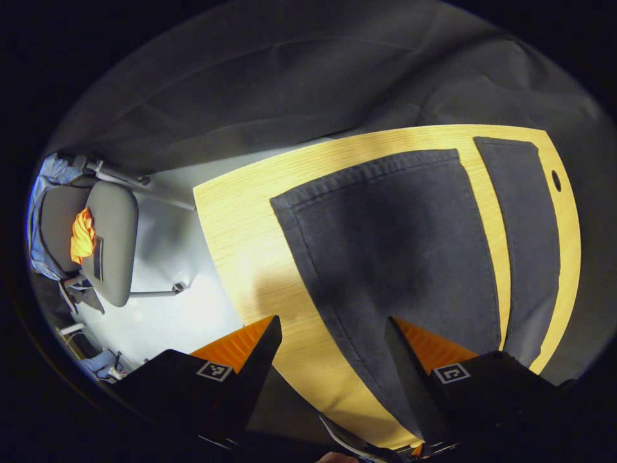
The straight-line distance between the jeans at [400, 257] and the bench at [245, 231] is 15.1 centimeters.
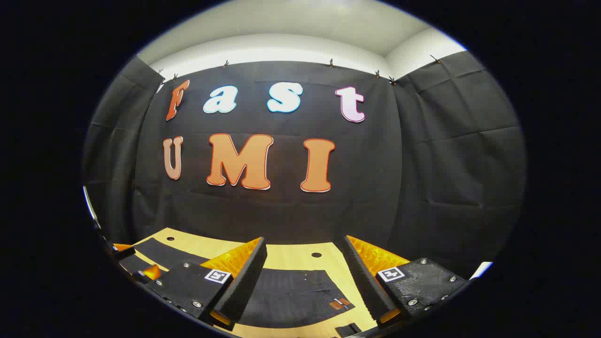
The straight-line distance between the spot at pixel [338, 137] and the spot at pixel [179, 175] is 91.0 centimeters.
